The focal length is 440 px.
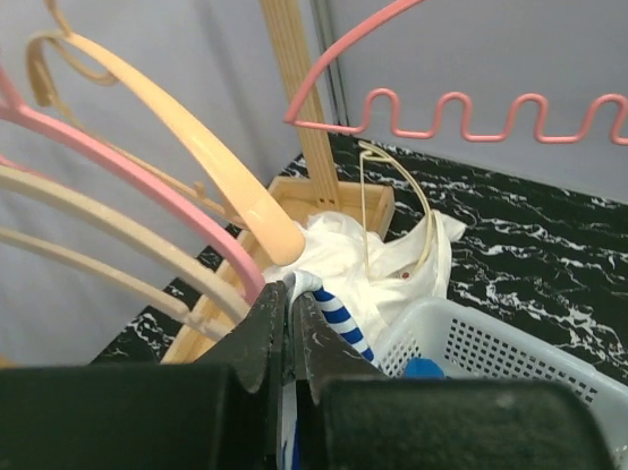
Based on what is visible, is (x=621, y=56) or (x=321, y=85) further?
(x=321, y=85)

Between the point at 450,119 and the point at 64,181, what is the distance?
693 mm

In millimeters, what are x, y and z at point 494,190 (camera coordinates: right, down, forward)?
(323, -79, 801)

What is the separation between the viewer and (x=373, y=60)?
89.6 cm

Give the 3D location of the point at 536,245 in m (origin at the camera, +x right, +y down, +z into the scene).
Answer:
(0.350, 0.016, 0.704)

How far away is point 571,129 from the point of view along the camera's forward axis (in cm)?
76.1

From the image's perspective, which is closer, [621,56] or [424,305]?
[424,305]

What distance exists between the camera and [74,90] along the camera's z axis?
1.856ft

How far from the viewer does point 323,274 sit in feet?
2.072

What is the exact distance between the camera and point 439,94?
0.863m

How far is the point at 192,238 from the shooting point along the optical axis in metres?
0.824

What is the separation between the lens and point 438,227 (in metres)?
0.724

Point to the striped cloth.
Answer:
[345, 319]

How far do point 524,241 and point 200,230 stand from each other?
0.614m

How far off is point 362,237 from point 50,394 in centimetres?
67.1

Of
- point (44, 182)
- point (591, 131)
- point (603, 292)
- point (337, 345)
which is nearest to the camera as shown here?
point (337, 345)

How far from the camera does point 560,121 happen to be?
0.761 metres

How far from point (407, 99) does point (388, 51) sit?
10.3cm
